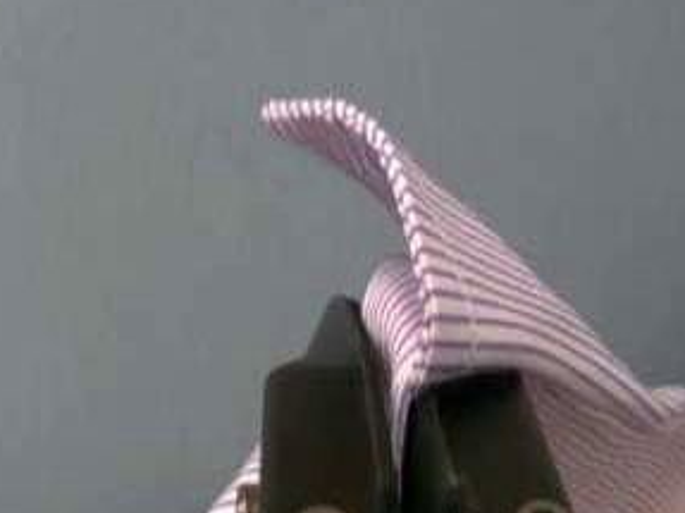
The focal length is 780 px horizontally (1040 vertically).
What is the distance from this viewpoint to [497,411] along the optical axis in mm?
113

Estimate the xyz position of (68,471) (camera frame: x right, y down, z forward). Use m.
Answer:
(-0.215, 0.126, 0.585)

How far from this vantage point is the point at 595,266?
58.9cm

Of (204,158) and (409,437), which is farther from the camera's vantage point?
(204,158)

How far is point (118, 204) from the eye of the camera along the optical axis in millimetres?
519

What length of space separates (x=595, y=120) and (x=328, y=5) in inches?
7.66

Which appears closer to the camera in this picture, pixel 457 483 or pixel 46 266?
pixel 457 483

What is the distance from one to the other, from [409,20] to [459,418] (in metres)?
0.415

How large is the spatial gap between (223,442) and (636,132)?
0.345 meters

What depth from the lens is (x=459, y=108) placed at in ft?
1.741

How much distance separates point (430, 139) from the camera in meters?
0.537

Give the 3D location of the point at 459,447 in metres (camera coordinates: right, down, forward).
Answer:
(0.016, 0.020, 0.106)

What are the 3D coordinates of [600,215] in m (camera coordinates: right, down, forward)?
(0.185, -0.020, 0.574)

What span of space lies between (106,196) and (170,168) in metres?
0.046

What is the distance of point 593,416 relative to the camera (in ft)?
0.451

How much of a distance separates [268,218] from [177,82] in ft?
0.303

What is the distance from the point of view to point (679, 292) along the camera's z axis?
606 millimetres

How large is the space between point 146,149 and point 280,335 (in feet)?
0.464

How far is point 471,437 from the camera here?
0.355 feet

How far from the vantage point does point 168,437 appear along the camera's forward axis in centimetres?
58.8
